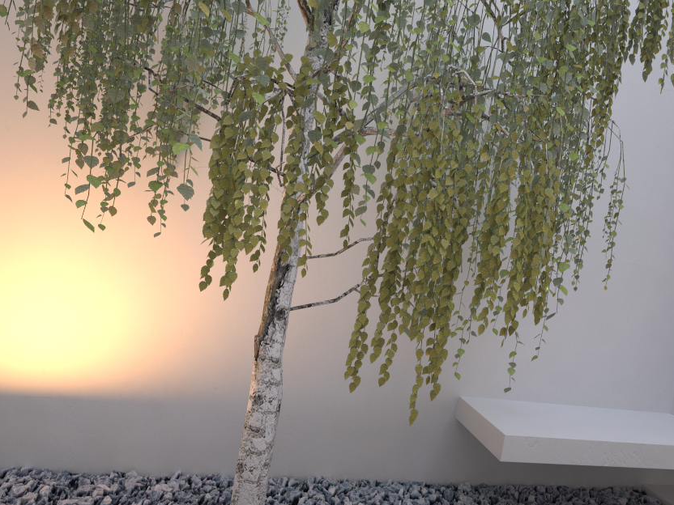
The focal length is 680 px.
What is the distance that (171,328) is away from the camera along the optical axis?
9.83 ft

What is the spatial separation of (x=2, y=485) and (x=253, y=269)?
1603 mm

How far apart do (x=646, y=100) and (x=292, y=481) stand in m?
2.38

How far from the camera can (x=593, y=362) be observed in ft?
10.3

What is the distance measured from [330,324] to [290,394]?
1.10 ft

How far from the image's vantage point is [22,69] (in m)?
2.12

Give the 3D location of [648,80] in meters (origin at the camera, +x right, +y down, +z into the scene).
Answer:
(1.45, -0.86, 3.15)

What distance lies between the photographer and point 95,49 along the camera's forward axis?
2.01 metres

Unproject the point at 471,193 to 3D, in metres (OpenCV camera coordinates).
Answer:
(0.32, -0.15, 1.73)

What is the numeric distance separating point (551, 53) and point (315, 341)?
1.59m

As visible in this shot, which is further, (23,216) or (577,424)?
(23,216)

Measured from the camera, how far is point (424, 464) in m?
3.09

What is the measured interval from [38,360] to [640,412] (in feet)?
8.47

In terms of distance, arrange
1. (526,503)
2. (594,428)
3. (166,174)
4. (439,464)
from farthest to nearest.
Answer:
(439,464) > (526,503) > (594,428) > (166,174)

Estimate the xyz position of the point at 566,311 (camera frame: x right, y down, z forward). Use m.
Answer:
(1.07, 0.27, 3.13)

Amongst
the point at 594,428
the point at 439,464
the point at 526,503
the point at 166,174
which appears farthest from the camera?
the point at 439,464

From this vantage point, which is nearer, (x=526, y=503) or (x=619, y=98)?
(x=526, y=503)

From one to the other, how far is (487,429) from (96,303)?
1.56 metres

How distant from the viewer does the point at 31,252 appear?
2957 millimetres

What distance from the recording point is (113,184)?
2974mm

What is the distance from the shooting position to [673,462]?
248 cm

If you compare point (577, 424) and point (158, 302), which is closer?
point (577, 424)

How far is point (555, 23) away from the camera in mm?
2113
